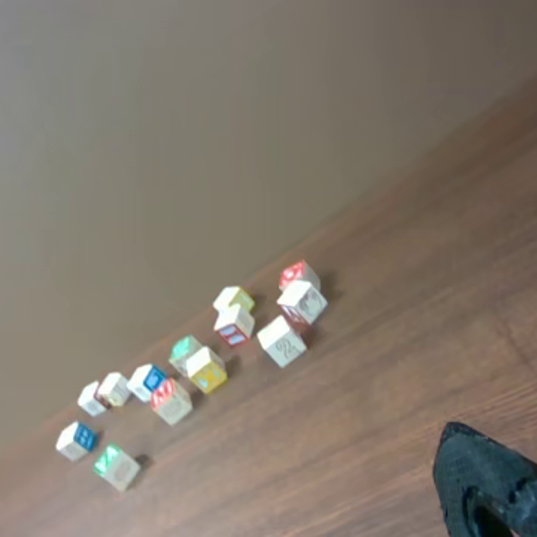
From the fingertips, the distance to the yellow-faced cube at pixel (205, 364) comes to 40.1 cm.
Lining my fingers up with the green-faced cube at pixel (115, 467) takes a sideways move of 8.7 cm left.
Centering the tool tip on the pale soccer-ball cube at pixel (282, 343) calls for a sideways translation of 7.0 cm right.
